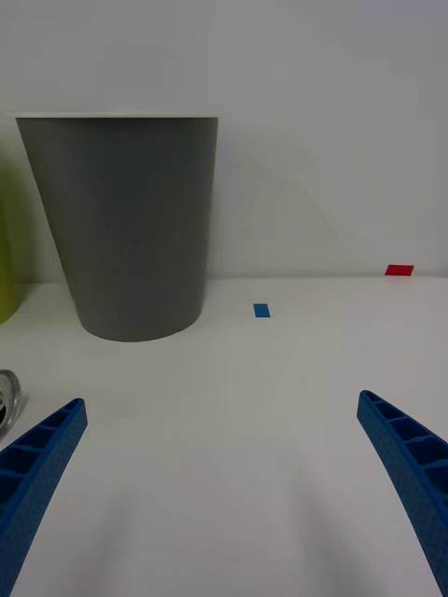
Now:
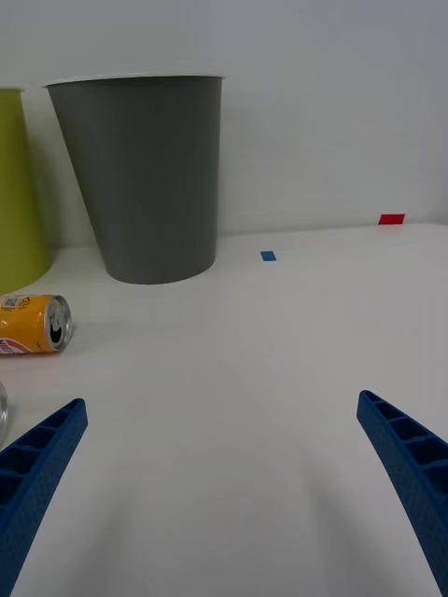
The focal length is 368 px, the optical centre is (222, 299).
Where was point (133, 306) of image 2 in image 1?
[101, 371]
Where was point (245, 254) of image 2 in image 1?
[237, 305]
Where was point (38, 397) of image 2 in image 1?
out of view
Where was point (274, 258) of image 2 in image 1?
[268, 314]
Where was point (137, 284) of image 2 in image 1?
[112, 339]
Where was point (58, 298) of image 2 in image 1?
[6, 372]
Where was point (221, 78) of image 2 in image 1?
[218, 119]
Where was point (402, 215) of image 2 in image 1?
[411, 267]
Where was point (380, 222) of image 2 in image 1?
[387, 273]
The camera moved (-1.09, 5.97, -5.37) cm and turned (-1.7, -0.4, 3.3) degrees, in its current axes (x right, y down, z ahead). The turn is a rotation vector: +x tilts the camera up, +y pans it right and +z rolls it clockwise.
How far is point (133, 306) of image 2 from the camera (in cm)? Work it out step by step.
Match in image 1: (101, 371)
Lens distortion: small
With the camera's turn undone = (101, 371) rotated by (1.7, 0.4, -3.3) degrees = (109, 366)
Shift in y = 366 - 306 = 60 px
Pixels from centre = 366 - 299 = 67 px
Depth = (focal length × move down - pixels from centre × move ahead) / shift = (368 × 5.97 - 67 × (-5.37)) / 60 = (2196.96 - (-359.79)) / 60 = 2556.75 / 60 = 42.6 cm
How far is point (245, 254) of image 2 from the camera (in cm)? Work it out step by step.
Match in image 1: (237, 305)
Lens distortion: small
With the camera's turn undone = (237, 305) rotated by (1.7, 0.4, -3.3) degrees = (240, 293)
Shift in y = 293 - 254 = 39 px
Pixels from centre = 293 - 299 = -6 px
Depth = (focal length × move down - pixels from centre × move ahead) / shift = (368 × 5.97 - (-6) × (-5.37)) / 39 = (2196.96 - 32.22) / 39 = 2164.74 / 39 = 55.5 cm
